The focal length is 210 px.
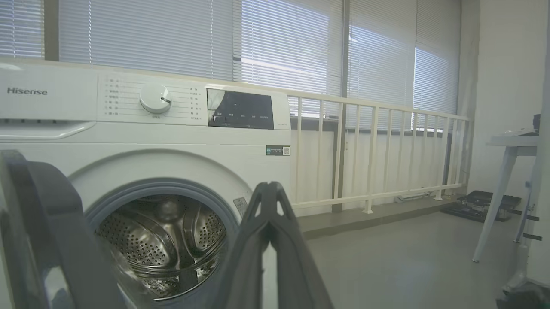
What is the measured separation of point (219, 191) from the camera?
1.462ft

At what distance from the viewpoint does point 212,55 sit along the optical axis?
1251 millimetres

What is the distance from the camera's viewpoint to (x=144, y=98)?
382 mm

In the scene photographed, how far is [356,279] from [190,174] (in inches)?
42.68

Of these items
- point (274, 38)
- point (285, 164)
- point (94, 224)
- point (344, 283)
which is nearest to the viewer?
point (94, 224)

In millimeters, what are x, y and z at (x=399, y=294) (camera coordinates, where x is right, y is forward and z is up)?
(597, 970, -679)

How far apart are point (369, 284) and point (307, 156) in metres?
0.83

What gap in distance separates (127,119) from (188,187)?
0.16 meters

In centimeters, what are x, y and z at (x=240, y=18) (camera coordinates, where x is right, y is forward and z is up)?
(-19.9, 128.7, 80.8)

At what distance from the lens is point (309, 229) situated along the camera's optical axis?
58.29 inches

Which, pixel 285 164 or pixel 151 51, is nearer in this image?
pixel 285 164

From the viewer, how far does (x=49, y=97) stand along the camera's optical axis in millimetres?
333

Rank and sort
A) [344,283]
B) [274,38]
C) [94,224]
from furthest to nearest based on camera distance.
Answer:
1. [274,38]
2. [344,283]
3. [94,224]

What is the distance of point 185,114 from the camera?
415 mm

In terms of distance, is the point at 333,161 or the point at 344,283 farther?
the point at 333,161

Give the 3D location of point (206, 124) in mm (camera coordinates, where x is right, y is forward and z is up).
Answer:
(-133, 429, 51)

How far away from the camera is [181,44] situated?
117.5cm

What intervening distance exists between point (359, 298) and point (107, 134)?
1130mm

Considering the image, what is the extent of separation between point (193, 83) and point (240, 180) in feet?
0.73

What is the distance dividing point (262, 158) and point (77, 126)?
336 mm

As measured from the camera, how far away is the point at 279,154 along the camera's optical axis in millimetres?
489

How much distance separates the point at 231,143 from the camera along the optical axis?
446mm

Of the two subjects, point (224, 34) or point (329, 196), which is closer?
point (224, 34)
